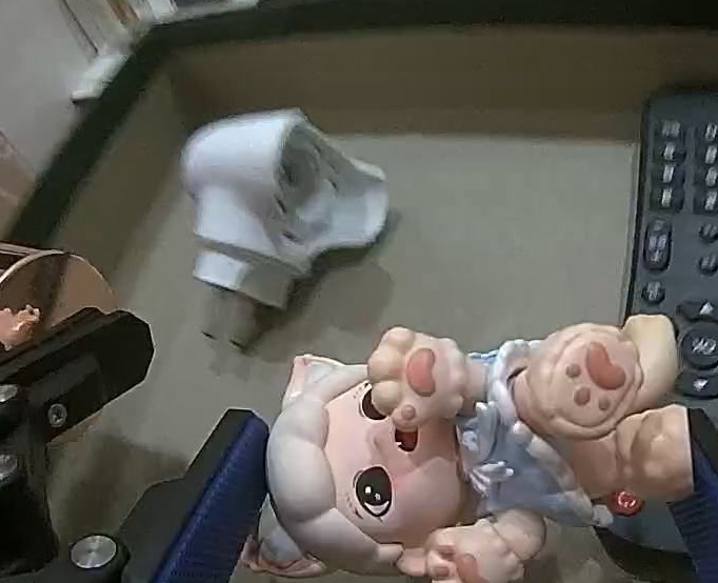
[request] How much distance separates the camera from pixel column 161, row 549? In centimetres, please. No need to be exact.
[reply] approximately 8 cm
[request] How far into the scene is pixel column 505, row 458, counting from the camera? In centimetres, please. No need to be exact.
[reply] approximately 10 cm
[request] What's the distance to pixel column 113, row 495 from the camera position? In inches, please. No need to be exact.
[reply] approximately 8 in
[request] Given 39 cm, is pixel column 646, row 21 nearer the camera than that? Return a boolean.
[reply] true
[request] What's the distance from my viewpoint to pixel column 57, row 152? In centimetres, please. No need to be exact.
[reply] approximately 22 cm
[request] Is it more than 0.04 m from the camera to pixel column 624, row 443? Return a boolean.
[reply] true
